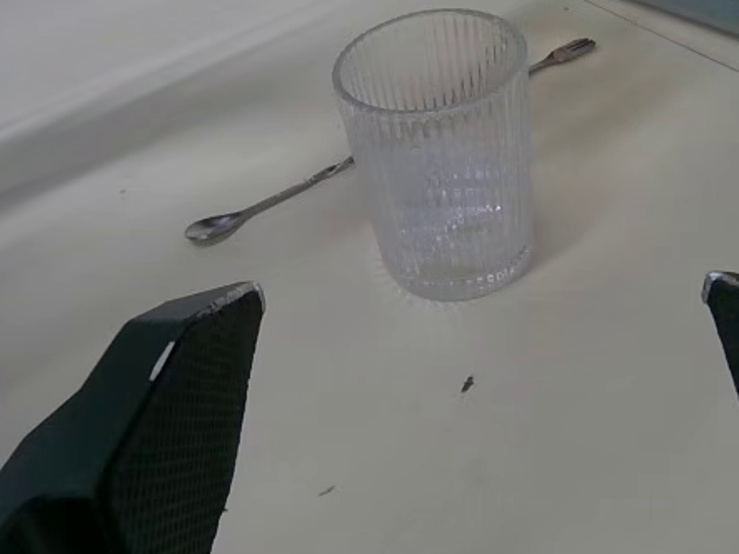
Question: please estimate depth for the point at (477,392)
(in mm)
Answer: roughly 241 mm

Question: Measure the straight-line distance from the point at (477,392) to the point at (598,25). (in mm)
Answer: roughly 268 mm

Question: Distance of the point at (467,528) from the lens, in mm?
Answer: roughly 209 mm

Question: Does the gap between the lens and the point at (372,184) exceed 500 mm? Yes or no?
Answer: no

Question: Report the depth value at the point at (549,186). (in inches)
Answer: roughly 12.0 in

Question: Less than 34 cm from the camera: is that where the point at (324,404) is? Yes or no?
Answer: yes

